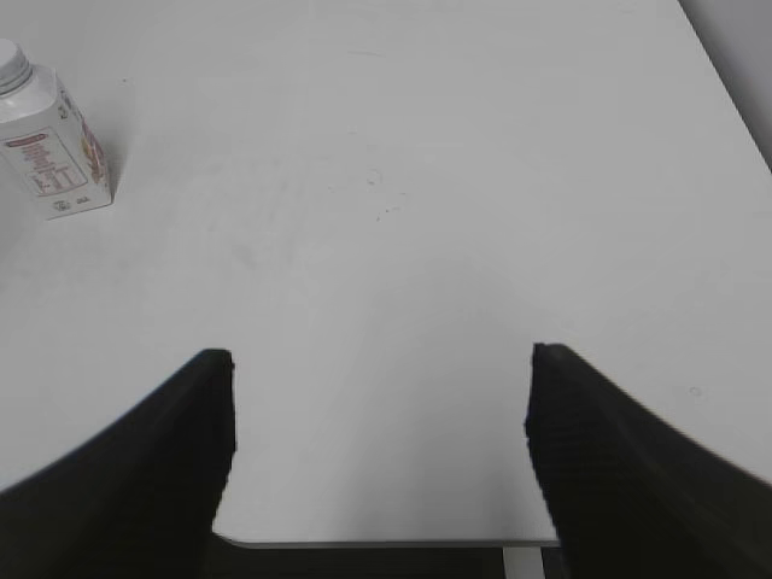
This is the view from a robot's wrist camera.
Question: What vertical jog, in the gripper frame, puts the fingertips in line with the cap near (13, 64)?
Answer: For the arm to point straight at the cap near (13, 64), its up/down shift in gripper coordinates is 3.5 centimetres up.

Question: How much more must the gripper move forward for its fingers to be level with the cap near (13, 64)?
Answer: Counting only the direction the gripper points, the cap near (13, 64) is ahead of the jaw tips by 29.3 centimetres.

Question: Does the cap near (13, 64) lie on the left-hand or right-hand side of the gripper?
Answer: From the hand's current position, the cap near (13, 64) is to the left.

